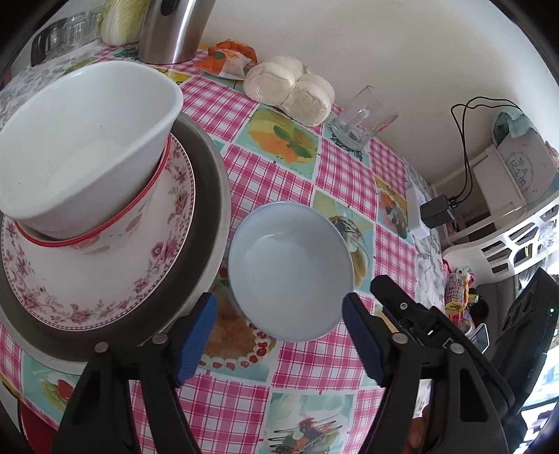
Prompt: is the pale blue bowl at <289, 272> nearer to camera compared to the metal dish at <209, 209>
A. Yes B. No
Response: B

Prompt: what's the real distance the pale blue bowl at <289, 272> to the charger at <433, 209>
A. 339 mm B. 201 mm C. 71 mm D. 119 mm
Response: A

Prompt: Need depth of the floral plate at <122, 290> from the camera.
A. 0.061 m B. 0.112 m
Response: B

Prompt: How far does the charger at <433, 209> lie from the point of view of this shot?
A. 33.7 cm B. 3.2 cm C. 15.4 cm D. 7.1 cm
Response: A

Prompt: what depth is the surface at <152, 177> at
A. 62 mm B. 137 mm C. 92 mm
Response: C

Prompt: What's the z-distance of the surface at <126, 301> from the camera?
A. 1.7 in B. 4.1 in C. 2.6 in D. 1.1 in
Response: B

